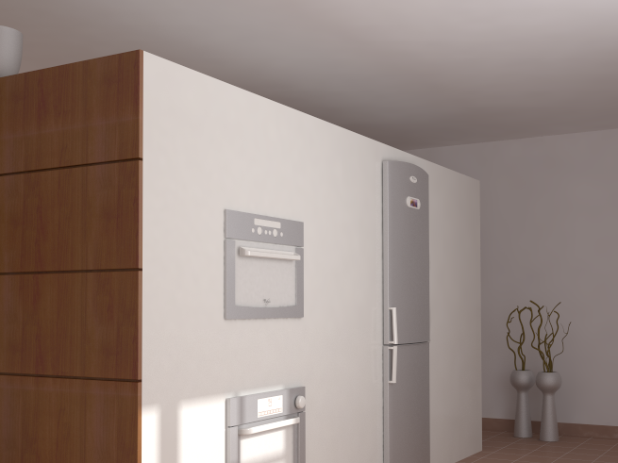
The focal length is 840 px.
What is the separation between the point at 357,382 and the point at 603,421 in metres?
3.14

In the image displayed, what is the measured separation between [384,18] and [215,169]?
135cm

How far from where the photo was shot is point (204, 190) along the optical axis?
3.37 meters

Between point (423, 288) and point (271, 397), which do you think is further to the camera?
point (423, 288)

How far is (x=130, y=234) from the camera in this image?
10.0 feet

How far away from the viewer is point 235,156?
3.57m

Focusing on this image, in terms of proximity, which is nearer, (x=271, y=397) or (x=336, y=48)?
(x=271, y=397)

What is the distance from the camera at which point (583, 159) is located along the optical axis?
271 inches

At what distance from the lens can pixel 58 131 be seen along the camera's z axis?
3.28 m

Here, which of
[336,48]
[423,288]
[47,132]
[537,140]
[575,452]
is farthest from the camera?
[537,140]

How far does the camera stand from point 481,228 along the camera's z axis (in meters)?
7.28

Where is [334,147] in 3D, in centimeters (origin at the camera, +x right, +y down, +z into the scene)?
(13, -43, 432)

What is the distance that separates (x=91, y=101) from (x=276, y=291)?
1166 millimetres

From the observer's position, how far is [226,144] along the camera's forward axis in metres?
3.52

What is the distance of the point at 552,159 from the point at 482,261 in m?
1.04

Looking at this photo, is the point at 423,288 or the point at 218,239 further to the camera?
the point at 423,288

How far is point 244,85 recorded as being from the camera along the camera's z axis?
5.49 m

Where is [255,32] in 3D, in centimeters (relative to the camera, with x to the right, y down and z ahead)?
(-28, -104, 445)

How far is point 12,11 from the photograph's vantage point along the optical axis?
416 centimetres

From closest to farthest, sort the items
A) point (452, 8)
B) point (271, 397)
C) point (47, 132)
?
point (47, 132), point (271, 397), point (452, 8)

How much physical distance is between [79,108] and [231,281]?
35.5 inches

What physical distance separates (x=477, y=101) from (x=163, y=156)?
327 centimetres

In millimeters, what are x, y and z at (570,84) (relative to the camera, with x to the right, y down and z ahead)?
(1692, -951, 5434)
